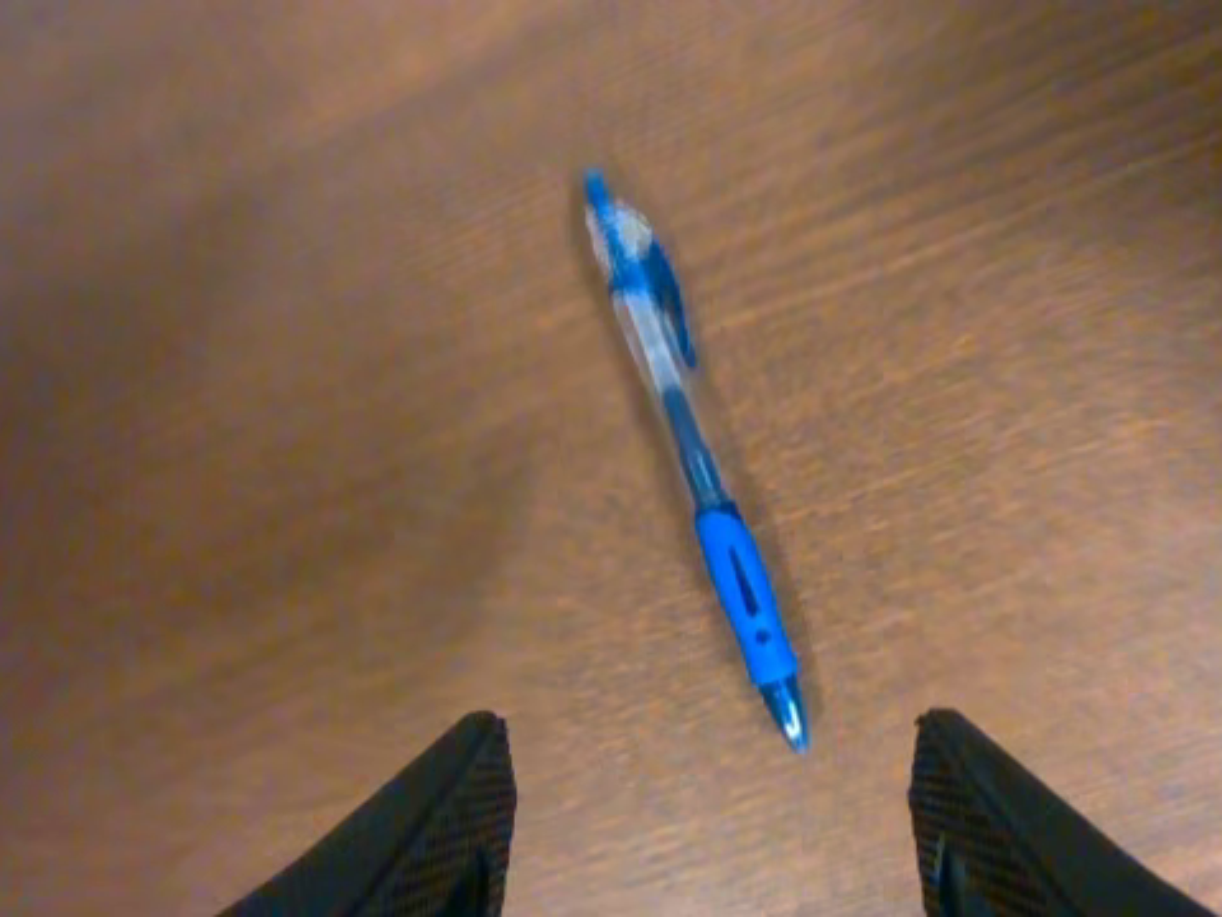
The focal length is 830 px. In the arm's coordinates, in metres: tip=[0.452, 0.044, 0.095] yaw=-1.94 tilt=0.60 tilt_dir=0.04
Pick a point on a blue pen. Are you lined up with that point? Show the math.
Blue pen: pixel (645, 289)
Where the gripper would land if lowered vertically: (830, 643)
Gap right in the picture ≈ -0.043 m
Gap up in the picture ≈ 0.083 m
Picture right, in the arm's axes = (cos(yaw), sin(yaw)) = (cos(-1.94), sin(-1.94)) = (-0.361, -0.933)
Picture up, in the arm's axes = (-sin(yaw), cos(yaw)) = (0.933, -0.361)
Move = gap right × picture right + gap up × picture up = -0.043 × (-0.361, -0.933) + 0.083 × (0.933, -0.361) = (0.093, 0.010) m
Target = tip + move = (0.452, 0.044) + (0.093, 0.010) = (0.545, 0.054) m
Distance to move = √(0.093² + 0.010²) = 0.094 m
Lined up (within 0.02 m)? 0.094 ≥ 0.02, so no
